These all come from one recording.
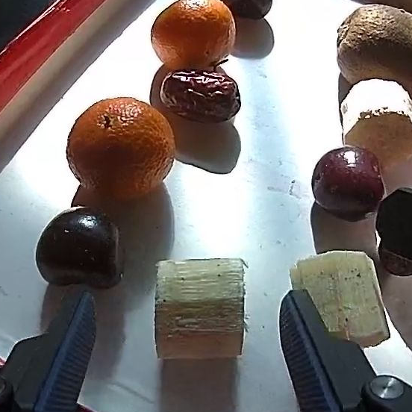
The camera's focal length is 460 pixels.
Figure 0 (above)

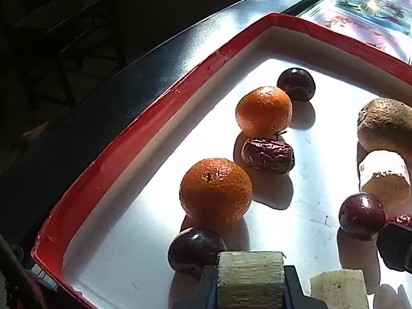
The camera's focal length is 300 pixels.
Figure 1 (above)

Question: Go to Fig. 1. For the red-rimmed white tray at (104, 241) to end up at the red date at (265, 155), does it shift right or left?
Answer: right

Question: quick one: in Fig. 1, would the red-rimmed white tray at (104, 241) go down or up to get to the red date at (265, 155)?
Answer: up

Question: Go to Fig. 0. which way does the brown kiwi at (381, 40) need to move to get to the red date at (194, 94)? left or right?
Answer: left

